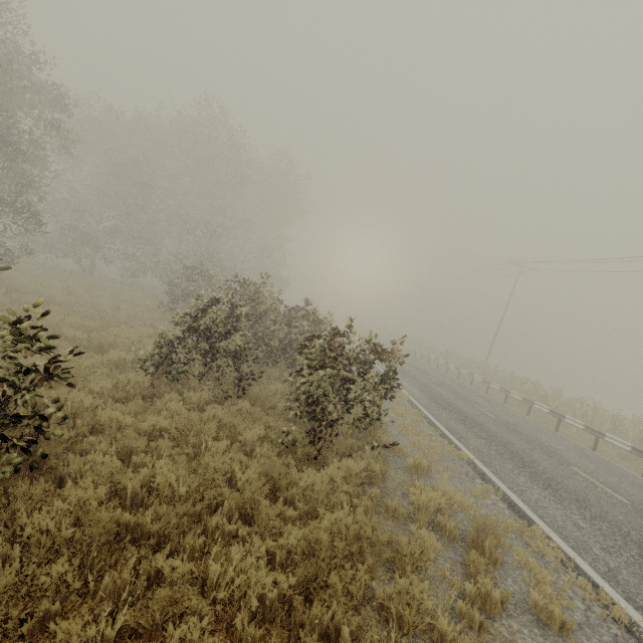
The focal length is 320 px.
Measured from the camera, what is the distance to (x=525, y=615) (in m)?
4.13

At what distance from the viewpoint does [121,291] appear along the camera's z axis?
22.7 m

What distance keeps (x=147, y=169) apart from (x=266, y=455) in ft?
92.2

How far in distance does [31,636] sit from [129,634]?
77 centimetres

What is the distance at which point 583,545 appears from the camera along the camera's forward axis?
5793mm

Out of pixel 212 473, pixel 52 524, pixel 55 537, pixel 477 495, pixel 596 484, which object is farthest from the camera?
pixel 596 484

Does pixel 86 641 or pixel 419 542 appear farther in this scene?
pixel 419 542

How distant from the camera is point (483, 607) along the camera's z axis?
407 centimetres

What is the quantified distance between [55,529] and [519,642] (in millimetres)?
5269

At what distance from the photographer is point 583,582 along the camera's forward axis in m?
4.79

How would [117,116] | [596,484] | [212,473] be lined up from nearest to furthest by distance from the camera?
[212,473], [596,484], [117,116]

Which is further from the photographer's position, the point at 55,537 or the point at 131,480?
the point at 131,480

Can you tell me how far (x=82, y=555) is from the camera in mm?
3242

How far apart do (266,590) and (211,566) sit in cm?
74

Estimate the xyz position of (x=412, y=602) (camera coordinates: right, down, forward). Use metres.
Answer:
(1.01, 3.11, 3.56)

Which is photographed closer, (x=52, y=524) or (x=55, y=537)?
(x=52, y=524)

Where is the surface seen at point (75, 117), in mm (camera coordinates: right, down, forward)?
(-18445, -15352, 24141)

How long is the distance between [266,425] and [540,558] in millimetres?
5707

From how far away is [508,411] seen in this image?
54.5 feet

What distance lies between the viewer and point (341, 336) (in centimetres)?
725

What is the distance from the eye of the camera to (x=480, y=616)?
3941 millimetres

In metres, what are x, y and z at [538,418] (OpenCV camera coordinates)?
(12.20, 5.46, 18.11)
